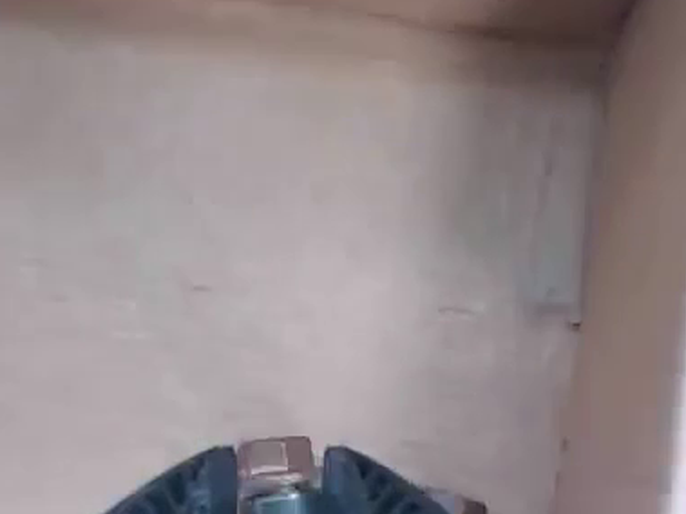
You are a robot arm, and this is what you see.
Depth to the surface at [127, 89], please. Give it in inches. Format: JSON
Answer: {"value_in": 8.0}
how far the surface at [60, 399] from the surface at [563, 328]
Give it in inches. Format: JSON
Answer: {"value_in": 4.5}
How much distance lies between the surface at [505, 93] and the surface at [19, 11], point to point, in inches? Format: JSON
Answer: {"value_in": 4.8}
Depth estimate for the surface at [505, 93], please. Give it in inches. Format: JSON
Answer: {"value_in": 7.6}
What's the depth to the surface at [60, 399], in inches? Format: JSON
Answer: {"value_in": 7.3}
Find the distance between the surface at [19, 11] and the camera. Give it in inches. Format: JSON
Answer: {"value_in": 8.4}
the camera and the surface at [230, 192] more than 10 inches apart? Format: JSON
Answer: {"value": false}
